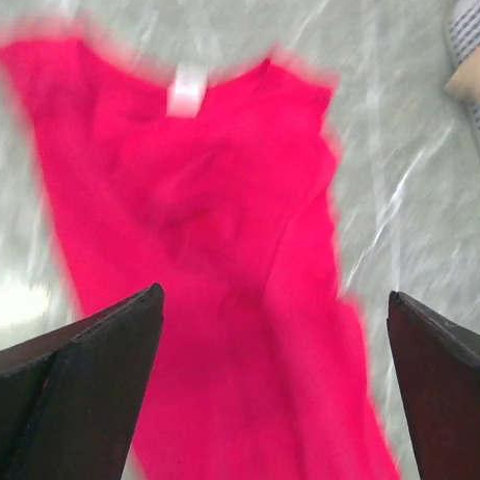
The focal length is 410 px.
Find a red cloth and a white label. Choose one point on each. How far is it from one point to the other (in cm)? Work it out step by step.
Red cloth: pixel (207, 205), depth ≈ 32.2 cm
White label: pixel (186, 91), depth ≈ 34.2 cm
Offset in the image plane ≈ 10.1 cm
Depth offset = 34.2 - 32.2 = 2.0 cm
Total distance = √(offset in the image plane² + depth offset²) = √(10.1² + 2.0²) = 10.3 cm
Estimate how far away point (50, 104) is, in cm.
28.0
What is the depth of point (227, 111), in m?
0.347
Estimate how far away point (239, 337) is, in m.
0.324
